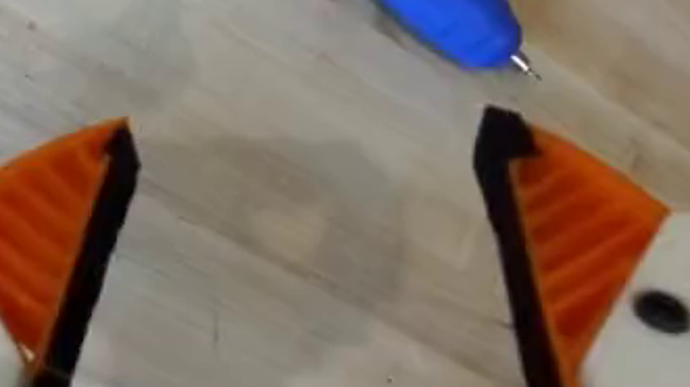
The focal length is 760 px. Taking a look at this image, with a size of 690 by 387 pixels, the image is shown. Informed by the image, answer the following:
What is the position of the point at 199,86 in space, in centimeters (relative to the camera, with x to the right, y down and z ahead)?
(-7.5, -5.5, 38.6)

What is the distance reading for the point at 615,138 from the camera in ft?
1.58

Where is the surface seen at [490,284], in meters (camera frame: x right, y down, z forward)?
(0.082, 0.051, 0.451)

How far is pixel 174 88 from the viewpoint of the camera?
1.250ft

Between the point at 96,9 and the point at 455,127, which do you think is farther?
the point at 455,127

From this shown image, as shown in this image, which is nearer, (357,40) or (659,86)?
(357,40)

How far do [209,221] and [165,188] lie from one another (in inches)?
1.11

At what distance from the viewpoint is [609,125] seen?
481mm

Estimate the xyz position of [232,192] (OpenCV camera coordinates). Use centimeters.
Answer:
(-5.8, -0.1, 39.3)

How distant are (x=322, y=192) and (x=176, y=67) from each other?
0.10 meters

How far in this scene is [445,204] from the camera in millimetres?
439

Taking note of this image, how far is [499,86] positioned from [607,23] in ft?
0.29

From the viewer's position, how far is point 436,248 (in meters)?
0.44

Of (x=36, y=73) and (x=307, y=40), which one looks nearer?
(x=36, y=73)

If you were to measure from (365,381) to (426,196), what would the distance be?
0.346ft

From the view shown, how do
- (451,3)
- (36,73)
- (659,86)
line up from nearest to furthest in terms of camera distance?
1. (36,73)
2. (451,3)
3. (659,86)

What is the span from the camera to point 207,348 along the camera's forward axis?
0.39 meters

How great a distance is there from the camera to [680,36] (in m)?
0.50

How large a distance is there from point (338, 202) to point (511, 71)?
0.13 meters

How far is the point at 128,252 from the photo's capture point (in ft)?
1.23

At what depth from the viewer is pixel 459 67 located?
442 mm

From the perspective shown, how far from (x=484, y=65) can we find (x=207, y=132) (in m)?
0.15

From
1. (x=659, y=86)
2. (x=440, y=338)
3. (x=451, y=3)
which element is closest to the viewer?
(x=451, y=3)
